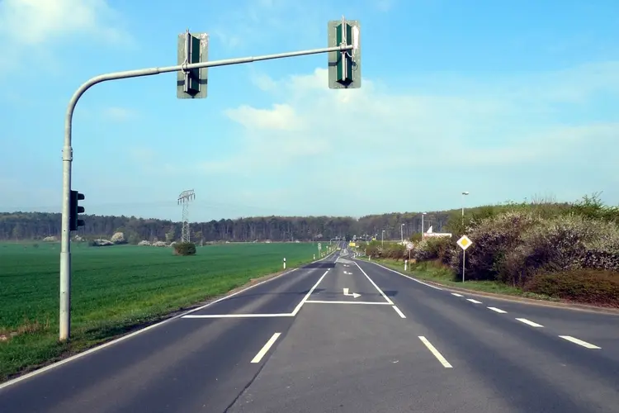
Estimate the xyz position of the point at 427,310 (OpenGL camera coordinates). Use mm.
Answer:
(3741, -3321, -18078)

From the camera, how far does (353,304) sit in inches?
786

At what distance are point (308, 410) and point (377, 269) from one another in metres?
49.9

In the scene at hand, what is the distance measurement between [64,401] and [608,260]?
20983 millimetres

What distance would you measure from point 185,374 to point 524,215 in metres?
26.7

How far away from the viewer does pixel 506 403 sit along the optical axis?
22.9 feet

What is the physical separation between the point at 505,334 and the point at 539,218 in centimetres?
1896

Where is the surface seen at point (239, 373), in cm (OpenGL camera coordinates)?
(-105, -252, -858)

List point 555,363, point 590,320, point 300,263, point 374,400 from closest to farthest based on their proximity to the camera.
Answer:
1. point 374,400
2. point 555,363
3. point 590,320
4. point 300,263

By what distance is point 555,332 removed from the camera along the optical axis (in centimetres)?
1341

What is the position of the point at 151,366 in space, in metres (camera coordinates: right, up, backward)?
(-2.54, -2.57, -9.14)

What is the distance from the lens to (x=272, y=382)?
8055mm

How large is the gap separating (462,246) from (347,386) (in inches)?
965

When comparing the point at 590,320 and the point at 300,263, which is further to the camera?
the point at 300,263

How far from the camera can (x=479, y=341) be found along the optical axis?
11.8m

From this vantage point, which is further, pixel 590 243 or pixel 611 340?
pixel 590 243

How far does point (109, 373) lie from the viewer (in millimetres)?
8602

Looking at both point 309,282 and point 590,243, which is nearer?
point 590,243

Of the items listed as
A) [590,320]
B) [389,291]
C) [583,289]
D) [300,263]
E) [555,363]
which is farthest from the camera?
[300,263]

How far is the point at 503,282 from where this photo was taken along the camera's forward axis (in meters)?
29.9

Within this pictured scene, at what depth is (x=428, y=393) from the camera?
7418mm

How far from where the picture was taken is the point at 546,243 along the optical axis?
80.7 ft

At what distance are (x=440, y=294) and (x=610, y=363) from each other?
16.0 meters
